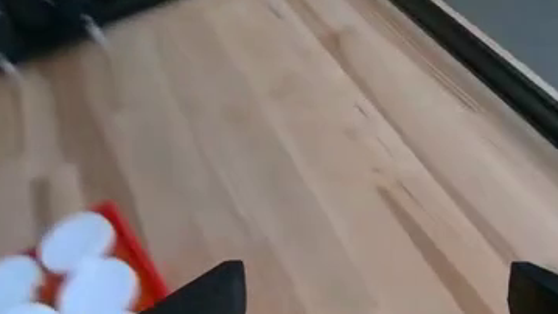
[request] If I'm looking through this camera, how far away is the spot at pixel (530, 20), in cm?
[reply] 187.2 cm
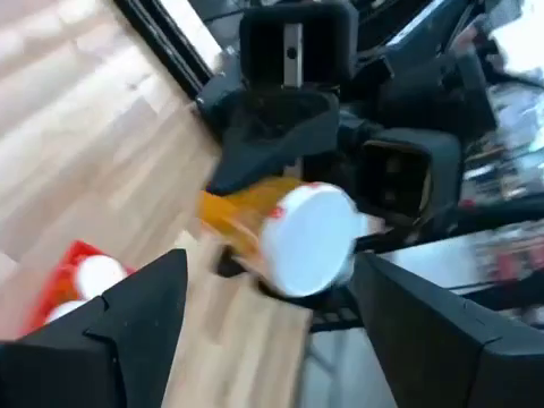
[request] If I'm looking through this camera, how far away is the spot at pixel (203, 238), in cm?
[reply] 53.5 cm
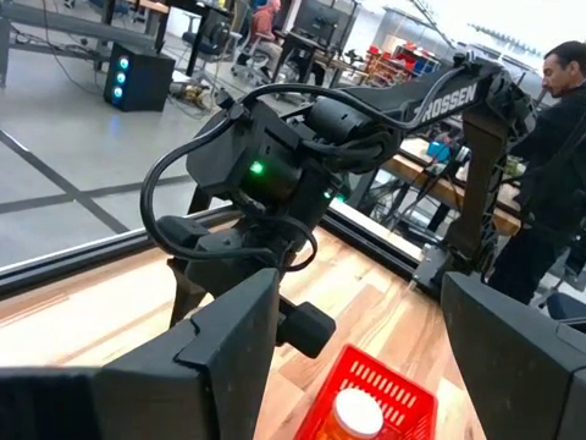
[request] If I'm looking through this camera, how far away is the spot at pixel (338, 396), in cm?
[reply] 34.7 cm
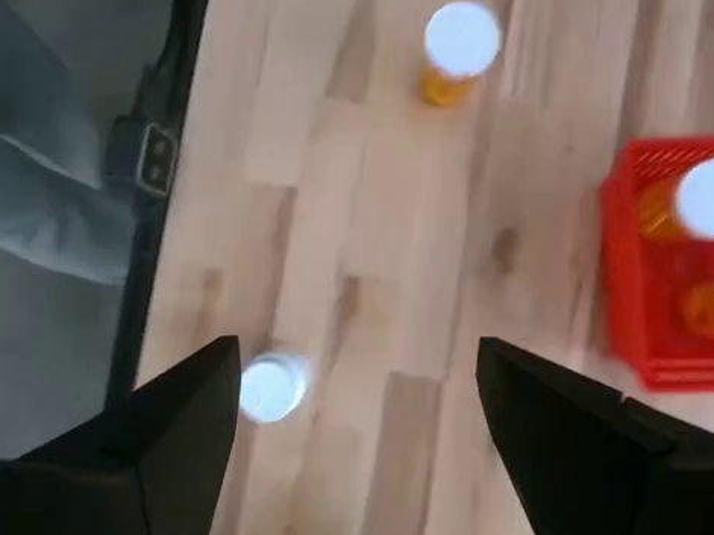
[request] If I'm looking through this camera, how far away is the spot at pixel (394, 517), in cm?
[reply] 35.5 cm
